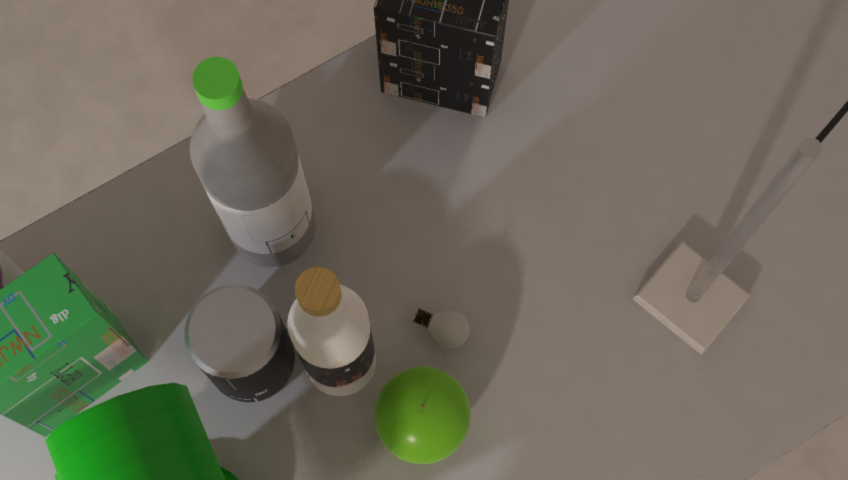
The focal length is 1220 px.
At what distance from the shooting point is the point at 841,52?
111.7cm

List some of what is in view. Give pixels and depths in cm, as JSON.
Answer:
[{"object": "can", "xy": [240, 342], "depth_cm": 92.4}, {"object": "box", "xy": [58, 347], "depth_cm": 87.5}]

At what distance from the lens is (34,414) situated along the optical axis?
3.123ft

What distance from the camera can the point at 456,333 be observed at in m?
1.01

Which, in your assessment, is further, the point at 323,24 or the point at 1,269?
the point at 323,24

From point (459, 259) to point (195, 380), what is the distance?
24.7 cm

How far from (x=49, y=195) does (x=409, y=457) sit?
3.421ft

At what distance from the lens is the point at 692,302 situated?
103.0cm

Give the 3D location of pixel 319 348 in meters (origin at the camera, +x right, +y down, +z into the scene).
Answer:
(-0.075, 0.078, 0.877)

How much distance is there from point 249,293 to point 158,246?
6.45 inches

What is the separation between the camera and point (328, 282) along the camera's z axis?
2.665 ft

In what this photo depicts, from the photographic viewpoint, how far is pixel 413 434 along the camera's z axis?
0.95m

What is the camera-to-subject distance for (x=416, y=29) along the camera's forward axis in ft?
3.19

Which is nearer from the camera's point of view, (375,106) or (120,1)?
(375,106)

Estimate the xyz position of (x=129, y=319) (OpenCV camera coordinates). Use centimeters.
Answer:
(-25.2, 6.8, 104.3)

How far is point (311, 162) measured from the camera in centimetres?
108.6

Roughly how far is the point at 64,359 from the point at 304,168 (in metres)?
0.29

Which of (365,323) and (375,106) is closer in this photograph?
(365,323)
